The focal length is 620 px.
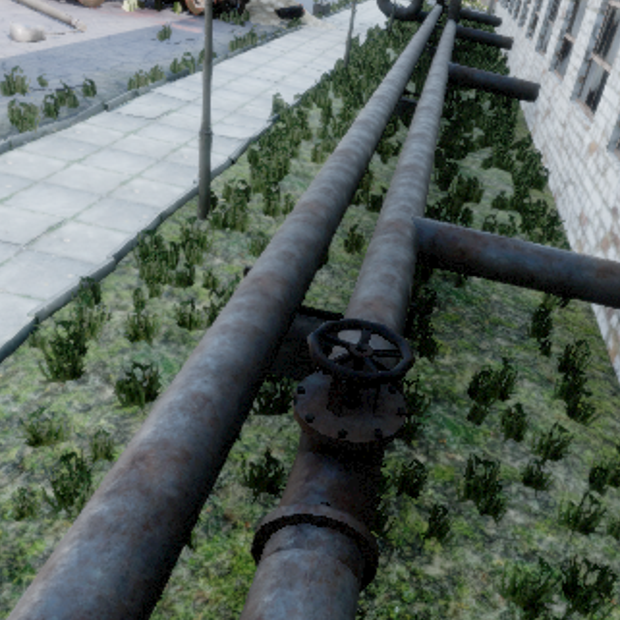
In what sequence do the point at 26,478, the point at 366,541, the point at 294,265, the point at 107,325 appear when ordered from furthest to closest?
the point at 107,325
the point at 294,265
the point at 26,478
the point at 366,541

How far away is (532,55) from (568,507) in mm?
21076

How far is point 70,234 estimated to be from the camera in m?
8.83

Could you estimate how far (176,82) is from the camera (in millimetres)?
16717

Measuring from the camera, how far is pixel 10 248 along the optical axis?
327 inches

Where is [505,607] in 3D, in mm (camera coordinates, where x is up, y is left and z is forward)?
(-2288, -1502, 4453)

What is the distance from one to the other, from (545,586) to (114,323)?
5.14 meters

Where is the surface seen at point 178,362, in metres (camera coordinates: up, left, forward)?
(-0.56, 1.31, 6.69)

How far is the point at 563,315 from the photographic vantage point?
8.63 metres

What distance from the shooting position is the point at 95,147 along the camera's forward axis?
11.8 metres

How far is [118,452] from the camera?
217 inches

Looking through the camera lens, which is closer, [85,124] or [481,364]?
[481,364]

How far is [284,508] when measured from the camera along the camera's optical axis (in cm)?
347

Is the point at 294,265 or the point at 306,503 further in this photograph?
the point at 294,265

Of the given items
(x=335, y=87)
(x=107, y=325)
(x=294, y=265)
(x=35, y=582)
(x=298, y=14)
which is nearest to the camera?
(x=35, y=582)

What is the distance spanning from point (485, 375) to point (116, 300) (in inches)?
169

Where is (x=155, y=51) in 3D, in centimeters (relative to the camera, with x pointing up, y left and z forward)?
(749, 431, 1942)

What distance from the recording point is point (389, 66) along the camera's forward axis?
2371 cm

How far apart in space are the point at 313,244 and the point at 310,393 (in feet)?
9.63

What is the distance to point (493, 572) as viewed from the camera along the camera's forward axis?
15.5ft

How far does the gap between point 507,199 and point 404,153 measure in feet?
9.92

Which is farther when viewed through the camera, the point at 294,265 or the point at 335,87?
the point at 335,87

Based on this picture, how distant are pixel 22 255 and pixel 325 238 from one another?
149 inches
